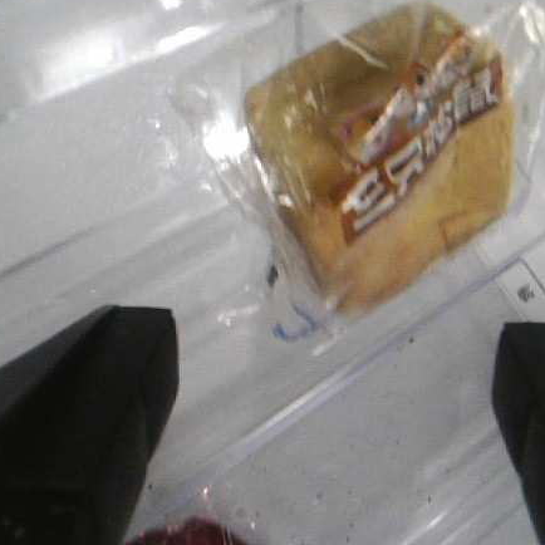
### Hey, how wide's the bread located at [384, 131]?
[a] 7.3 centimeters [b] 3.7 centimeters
[a]

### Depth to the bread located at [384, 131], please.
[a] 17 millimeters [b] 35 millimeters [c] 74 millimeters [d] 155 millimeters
[d]

